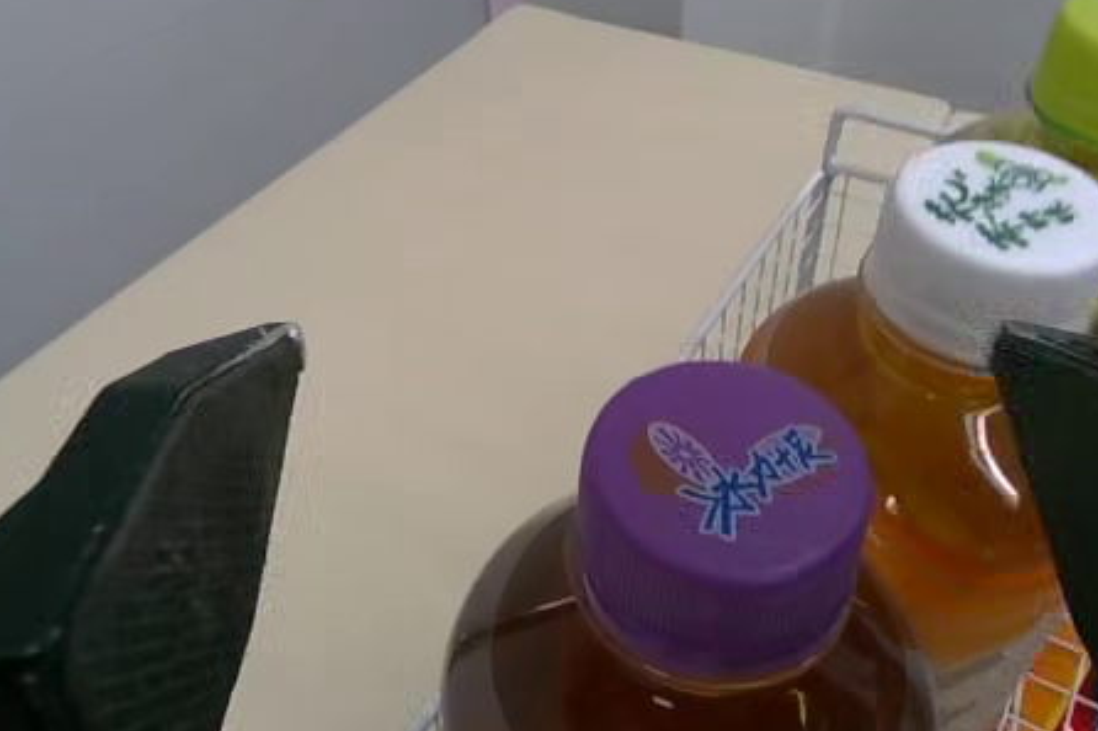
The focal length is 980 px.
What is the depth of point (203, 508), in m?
0.074
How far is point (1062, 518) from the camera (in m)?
0.089
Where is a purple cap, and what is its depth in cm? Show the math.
Pixel: (722, 483)
Opposite edges: (703, 683), (739, 363)
Size in the image = √((739 − 703)² + (683 − 363)²) = 322 px
Actual size ≈ 3.2 cm
Distance = focal length × actual size ÷ size in the image = 980 × 3.2 ÷ 322 = 9.7 cm
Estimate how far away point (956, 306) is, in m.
0.125
